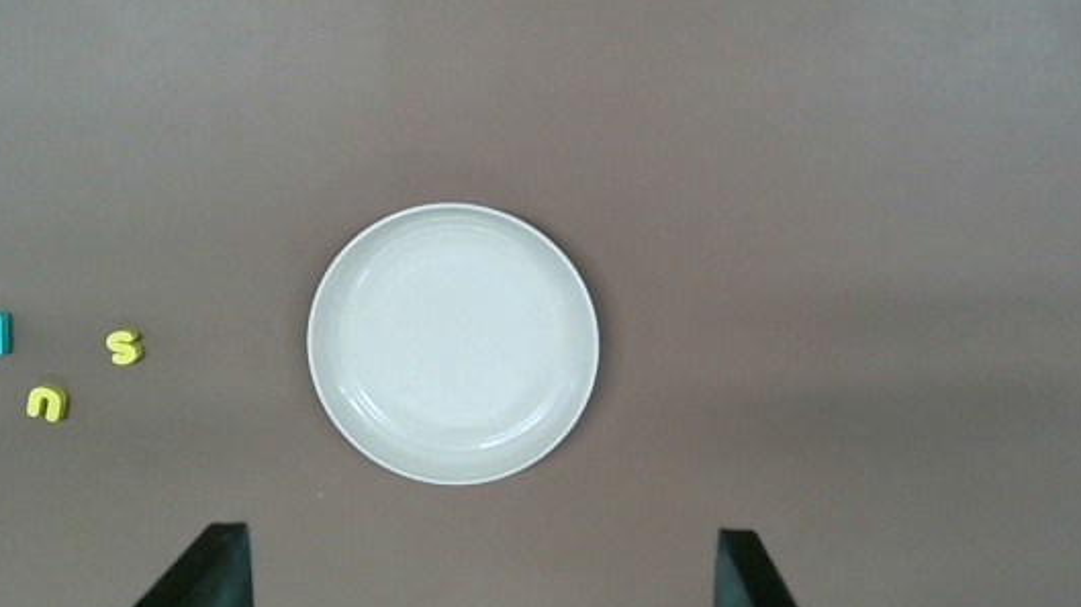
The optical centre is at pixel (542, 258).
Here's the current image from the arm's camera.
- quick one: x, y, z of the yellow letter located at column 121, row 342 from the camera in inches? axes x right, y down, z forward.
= -11.8, 2.4, 22.1
